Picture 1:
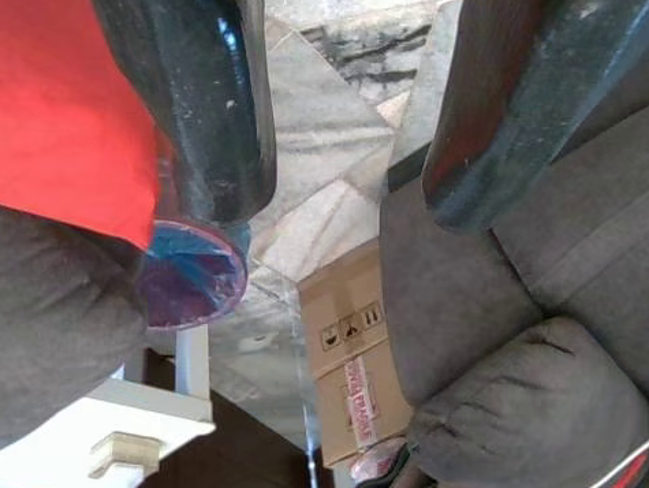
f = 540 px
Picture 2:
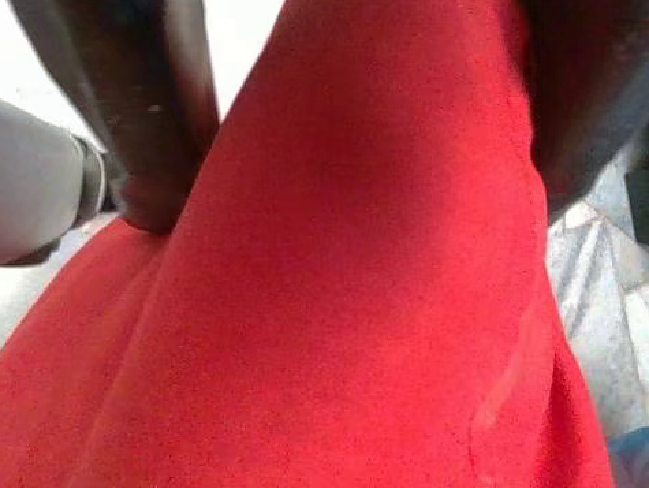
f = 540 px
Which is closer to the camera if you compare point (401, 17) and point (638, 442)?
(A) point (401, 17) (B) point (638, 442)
(A) point (401, 17)
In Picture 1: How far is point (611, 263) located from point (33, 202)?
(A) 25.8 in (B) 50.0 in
(A) 25.8 in
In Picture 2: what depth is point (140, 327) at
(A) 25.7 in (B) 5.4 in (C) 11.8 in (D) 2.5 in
(D) 2.5 in
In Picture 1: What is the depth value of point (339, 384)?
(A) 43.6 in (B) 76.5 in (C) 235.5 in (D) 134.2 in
(A) 43.6 in
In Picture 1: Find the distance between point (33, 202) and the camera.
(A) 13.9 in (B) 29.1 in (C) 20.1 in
(A) 13.9 in
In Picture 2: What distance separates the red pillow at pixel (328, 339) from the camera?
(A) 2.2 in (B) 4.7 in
(A) 2.2 in
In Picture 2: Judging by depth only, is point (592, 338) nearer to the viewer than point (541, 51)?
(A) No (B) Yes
(A) No
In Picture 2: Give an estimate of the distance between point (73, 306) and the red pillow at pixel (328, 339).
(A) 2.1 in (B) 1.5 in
(A) 2.1 in
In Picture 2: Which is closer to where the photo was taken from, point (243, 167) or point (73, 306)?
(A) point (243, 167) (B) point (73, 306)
(A) point (243, 167)
